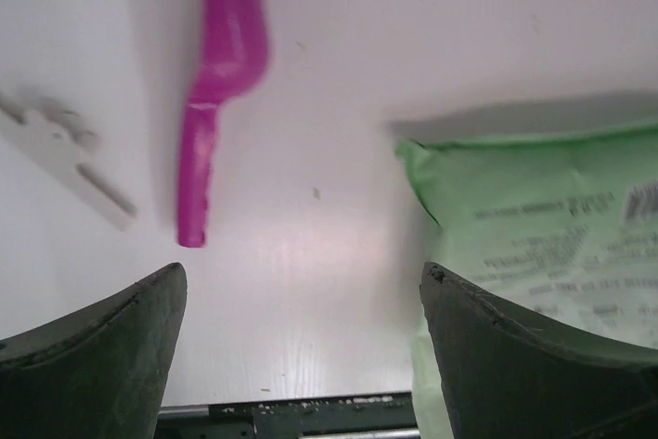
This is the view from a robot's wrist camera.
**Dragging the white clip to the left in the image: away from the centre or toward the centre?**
away from the centre

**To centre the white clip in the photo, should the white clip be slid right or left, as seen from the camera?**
right

